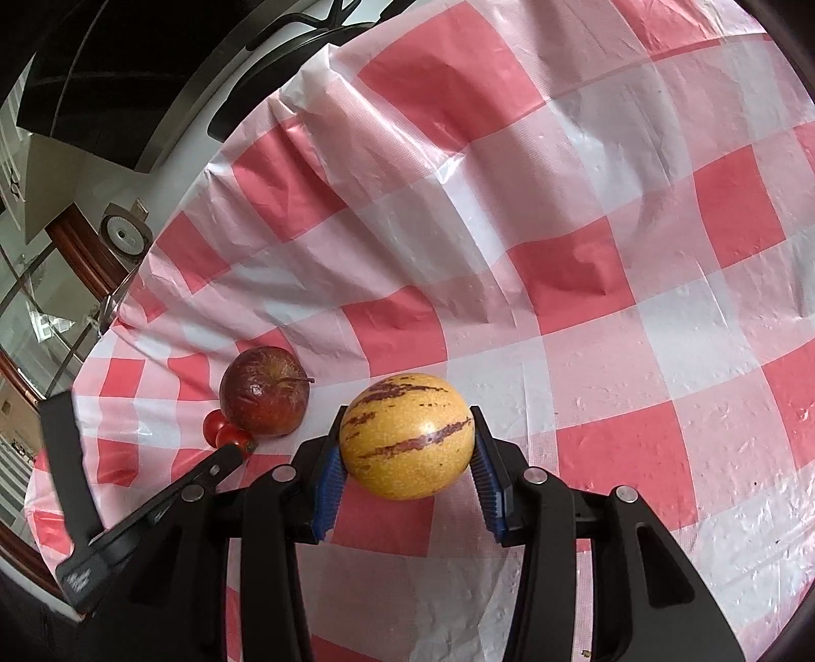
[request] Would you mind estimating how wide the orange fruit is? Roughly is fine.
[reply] Approx. 45 mm.
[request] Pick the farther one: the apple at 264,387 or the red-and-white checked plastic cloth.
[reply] The apple.
